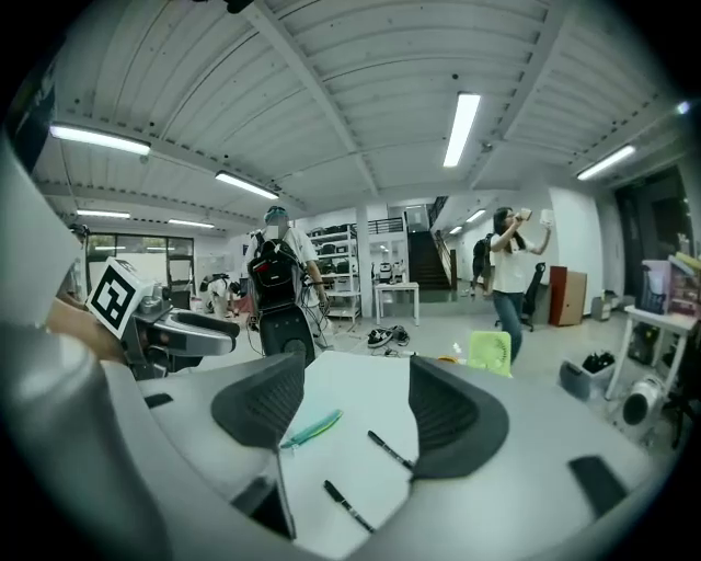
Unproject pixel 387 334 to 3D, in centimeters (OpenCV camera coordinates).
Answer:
(48.7, 79.8, 228.0)

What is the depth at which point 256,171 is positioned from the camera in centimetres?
226.0

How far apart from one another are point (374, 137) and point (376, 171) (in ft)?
2.783

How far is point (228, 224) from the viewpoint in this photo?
410.1 cm

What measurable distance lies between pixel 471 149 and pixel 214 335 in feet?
10.533

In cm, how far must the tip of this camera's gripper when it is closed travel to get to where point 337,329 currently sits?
295.0

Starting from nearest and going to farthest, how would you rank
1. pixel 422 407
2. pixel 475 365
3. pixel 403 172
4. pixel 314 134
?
pixel 422 407 < pixel 475 365 < pixel 314 134 < pixel 403 172

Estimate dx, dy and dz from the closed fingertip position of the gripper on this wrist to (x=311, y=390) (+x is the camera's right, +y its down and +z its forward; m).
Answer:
(-0.115, 0.278, 0.325)

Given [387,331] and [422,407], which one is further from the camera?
[387,331]

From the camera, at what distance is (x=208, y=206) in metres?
3.099

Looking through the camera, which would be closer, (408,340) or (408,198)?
(408,340)

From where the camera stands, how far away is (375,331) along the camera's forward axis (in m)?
2.342

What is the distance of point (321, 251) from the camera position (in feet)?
11.648

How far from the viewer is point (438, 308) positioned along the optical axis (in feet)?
10.712

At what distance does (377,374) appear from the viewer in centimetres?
50.5

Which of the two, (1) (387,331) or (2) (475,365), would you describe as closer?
(2) (475,365)

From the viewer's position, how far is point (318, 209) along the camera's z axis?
12.711 feet

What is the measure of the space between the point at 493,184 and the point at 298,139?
11.925 ft

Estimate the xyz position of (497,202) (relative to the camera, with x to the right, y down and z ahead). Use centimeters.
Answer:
(351.0, -186.0, 306.4)

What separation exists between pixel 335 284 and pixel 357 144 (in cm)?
249.8

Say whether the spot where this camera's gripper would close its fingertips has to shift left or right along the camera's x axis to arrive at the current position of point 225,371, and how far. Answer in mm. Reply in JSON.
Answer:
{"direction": "left", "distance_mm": 49}

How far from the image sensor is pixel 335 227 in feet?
11.211

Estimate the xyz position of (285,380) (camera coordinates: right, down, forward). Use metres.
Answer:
(-0.036, 0.054, 0.076)

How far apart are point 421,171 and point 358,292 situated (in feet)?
8.782

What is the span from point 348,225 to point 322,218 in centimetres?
136.2

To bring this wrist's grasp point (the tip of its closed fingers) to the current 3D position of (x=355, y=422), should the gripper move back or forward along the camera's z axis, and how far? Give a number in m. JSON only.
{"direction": "forward", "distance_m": 0.208}

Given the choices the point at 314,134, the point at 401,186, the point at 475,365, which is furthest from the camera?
the point at 401,186
